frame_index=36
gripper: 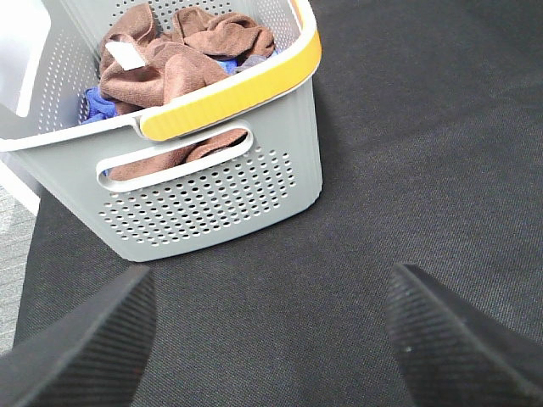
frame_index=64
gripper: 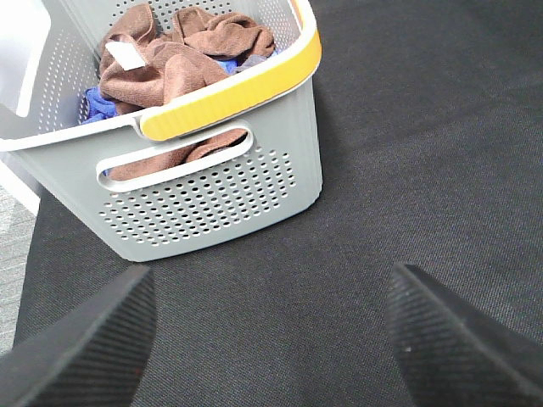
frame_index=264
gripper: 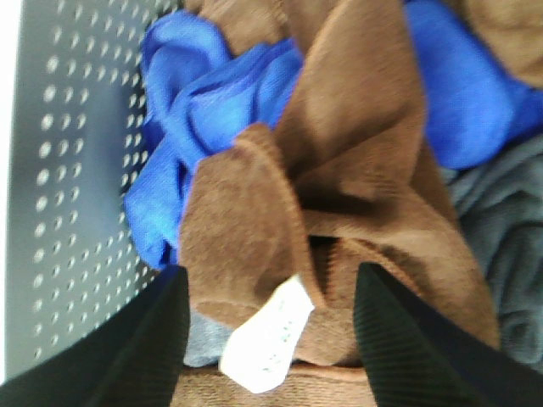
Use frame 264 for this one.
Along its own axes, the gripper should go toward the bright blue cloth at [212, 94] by 23 mm to the left and 45 mm up.
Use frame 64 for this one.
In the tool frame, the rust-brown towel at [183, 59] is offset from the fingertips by 81 mm to the left, 41 mm up and 329 mm forward.
